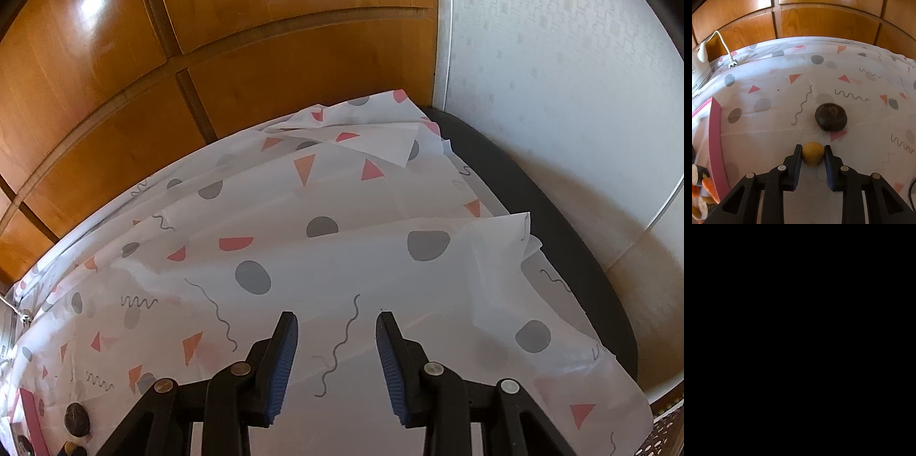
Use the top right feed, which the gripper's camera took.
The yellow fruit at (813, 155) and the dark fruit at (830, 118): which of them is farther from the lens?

the dark fruit

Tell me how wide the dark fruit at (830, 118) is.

about 4.2 centimeters

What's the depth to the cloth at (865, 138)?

about 13.8 centimeters

